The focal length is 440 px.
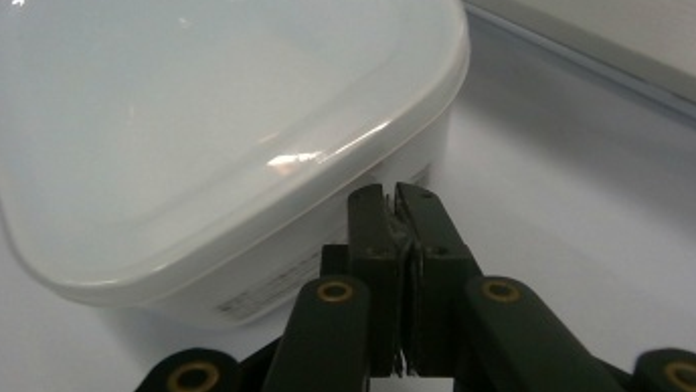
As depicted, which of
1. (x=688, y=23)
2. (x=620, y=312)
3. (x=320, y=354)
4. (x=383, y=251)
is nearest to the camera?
(x=320, y=354)

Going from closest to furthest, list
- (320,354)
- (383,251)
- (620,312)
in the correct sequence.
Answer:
(320,354)
(383,251)
(620,312)

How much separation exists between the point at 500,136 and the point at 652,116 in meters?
0.051

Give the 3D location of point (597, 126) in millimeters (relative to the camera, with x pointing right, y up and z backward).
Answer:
(87, 24, -151)

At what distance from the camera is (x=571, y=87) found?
0.524 feet

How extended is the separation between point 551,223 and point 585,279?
2.0 cm

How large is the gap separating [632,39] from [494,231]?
0.081 m

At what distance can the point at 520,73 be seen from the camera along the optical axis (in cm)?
16.6

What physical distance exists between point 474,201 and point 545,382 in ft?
0.329

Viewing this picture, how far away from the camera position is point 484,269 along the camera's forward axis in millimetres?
137

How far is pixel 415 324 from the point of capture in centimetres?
7.7

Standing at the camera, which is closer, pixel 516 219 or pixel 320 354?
pixel 320 354

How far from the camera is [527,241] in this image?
13.8cm

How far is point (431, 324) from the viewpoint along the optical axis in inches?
2.99

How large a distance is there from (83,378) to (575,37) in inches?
8.02

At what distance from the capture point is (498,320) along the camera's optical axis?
0.063 meters

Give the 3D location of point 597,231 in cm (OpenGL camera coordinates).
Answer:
(7.8, -1.1, -13.6)

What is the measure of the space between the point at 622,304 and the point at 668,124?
0.218 feet

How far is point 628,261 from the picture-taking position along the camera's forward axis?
0.428 ft

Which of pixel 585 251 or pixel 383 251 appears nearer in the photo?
pixel 383 251

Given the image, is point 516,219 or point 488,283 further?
point 516,219

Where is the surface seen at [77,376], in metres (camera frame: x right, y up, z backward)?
(-0.088, -0.059, -0.144)

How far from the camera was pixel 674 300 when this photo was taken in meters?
0.124
